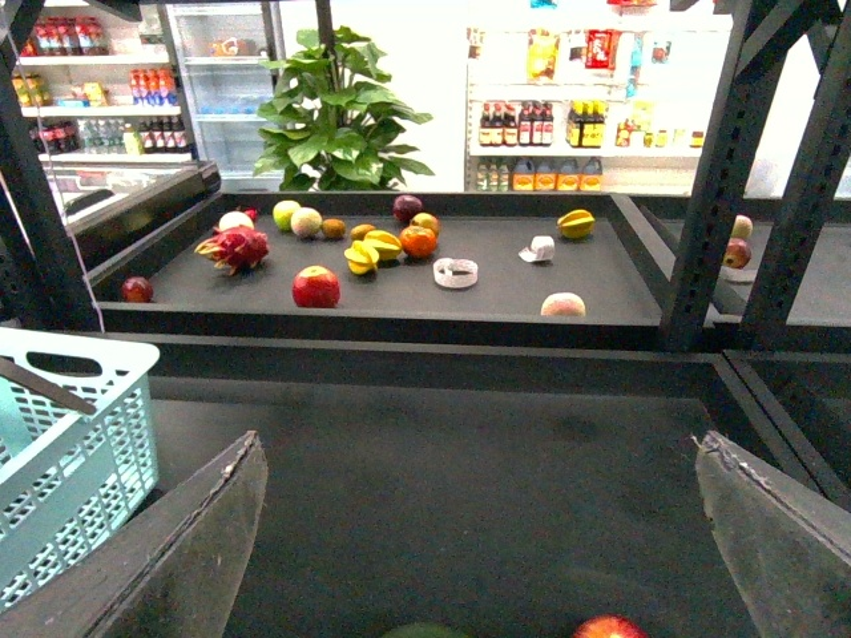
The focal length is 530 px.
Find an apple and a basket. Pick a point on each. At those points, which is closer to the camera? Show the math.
Apple: pixel (314, 285), depth ≈ 105.6 cm
Basket: pixel (77, 472), depth ≈ 50.7 cm
Compare the depths: 50.7 < 105.6
Answer: basket
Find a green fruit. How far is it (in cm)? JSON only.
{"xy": [282, 213], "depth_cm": 147.5}
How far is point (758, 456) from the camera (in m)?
0.652
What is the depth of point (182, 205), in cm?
146.3
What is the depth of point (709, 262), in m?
0.734
